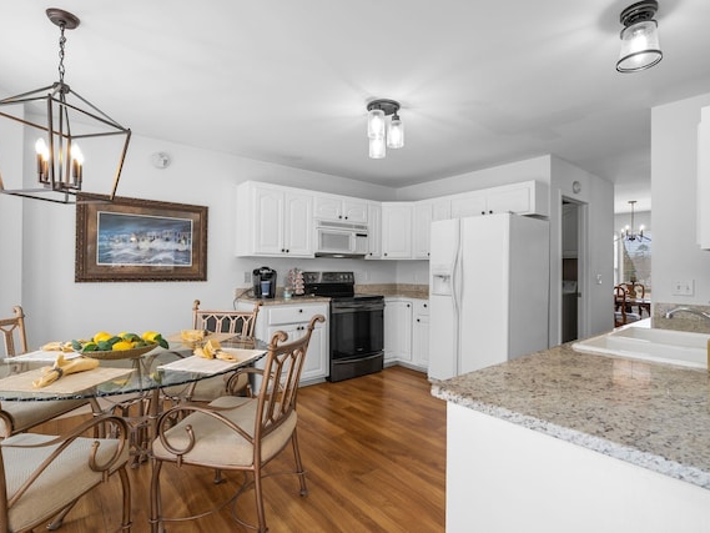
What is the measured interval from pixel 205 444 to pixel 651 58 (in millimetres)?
2636

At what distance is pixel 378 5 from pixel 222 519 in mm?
2543

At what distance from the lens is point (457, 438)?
1058mm

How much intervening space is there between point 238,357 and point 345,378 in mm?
2324

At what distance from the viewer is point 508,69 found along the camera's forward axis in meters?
2.25

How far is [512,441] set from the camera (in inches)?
37.2

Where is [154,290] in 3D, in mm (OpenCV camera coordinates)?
(-1875, 223, 3596)

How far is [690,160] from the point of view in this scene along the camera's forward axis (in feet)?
8.21

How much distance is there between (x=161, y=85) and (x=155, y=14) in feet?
2.61

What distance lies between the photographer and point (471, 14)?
1.78 meters

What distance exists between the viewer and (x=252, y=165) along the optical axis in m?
4.21

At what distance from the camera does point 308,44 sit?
205cm

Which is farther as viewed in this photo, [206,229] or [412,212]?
[412,212]

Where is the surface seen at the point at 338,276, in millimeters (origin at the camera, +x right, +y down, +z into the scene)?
(-202, 128, 4833)

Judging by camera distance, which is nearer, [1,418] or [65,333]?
[1,418]

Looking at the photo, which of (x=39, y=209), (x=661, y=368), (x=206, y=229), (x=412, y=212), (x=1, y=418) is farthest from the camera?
(x=412, y=212)

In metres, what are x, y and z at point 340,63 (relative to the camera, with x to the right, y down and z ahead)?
(-0.09, -1.19, 2.23)

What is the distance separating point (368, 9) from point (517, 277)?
2.56m

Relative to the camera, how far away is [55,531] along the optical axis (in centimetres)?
177

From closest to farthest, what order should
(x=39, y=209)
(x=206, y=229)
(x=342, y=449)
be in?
(x=342, y=449) → (x=39, y=209) → (x=206, y=229)

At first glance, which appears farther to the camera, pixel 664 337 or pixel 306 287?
pixel 306 287

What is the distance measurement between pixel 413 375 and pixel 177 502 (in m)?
2.87

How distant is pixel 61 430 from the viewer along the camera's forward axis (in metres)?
2.85
